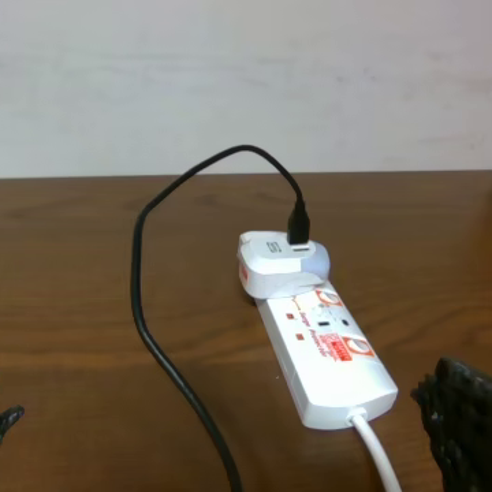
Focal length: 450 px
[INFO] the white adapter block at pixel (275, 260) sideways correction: 0.06 meters right
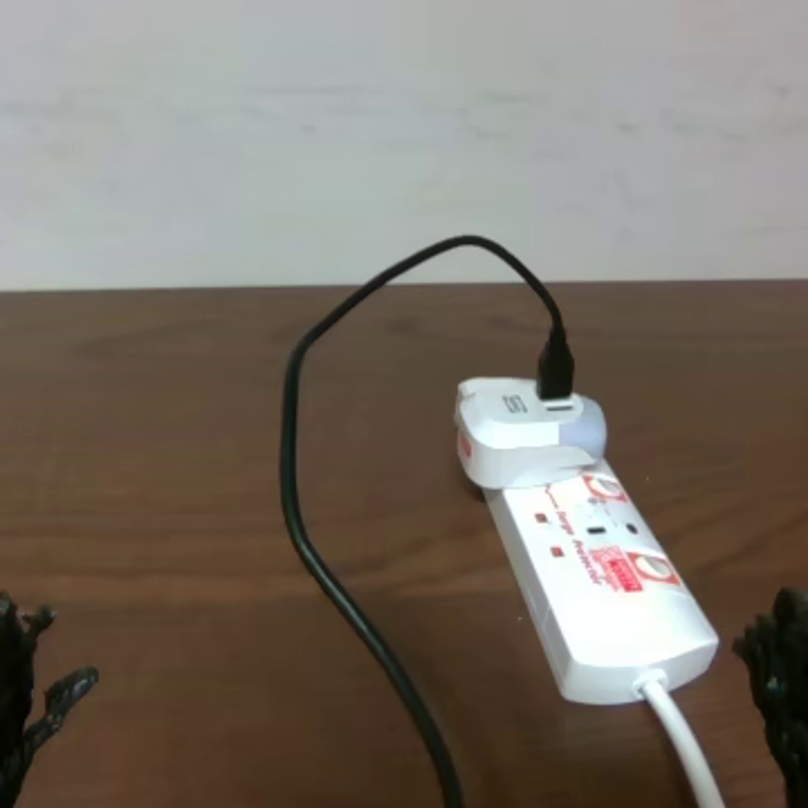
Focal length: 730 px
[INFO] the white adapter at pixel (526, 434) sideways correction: 0.07 meters right
